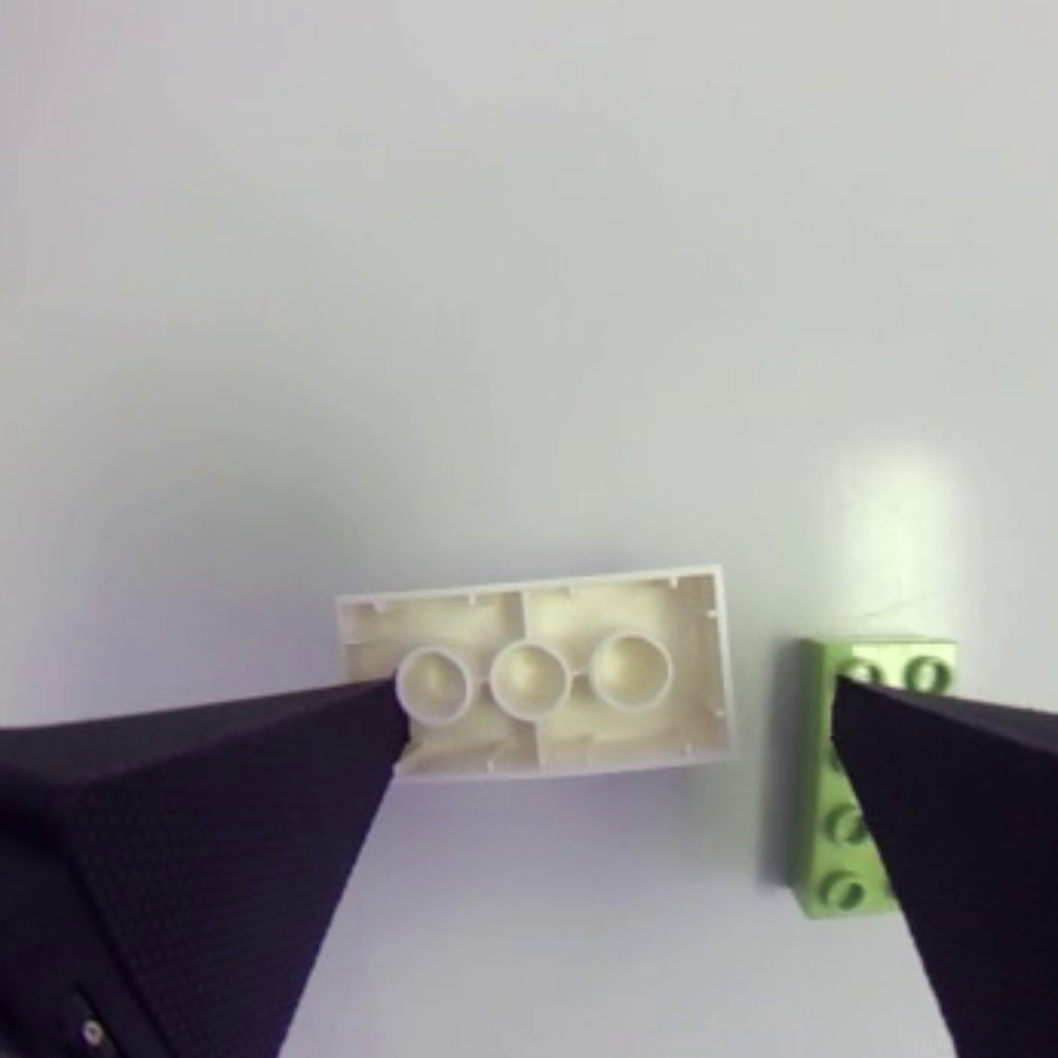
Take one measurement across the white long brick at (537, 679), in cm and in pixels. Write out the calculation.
True size ≈ 3.2 cm
Edge pixels: (529, 584), (545, 773)
Size in the image = √((545 - 529)² + (773 - 584)²) = 190 px
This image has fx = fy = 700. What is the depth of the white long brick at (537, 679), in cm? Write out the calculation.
Distance = focal length · true size / size in the image = 700 · 3.2 / 190 = 11.8 cm
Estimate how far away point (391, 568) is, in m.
0.157
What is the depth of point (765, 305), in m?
0.163
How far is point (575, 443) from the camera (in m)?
0.160
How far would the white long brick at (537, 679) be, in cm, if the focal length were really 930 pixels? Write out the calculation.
Distance = focal length · true size / size in the image = 930 · 3.2 / 190 = 15.7 cm
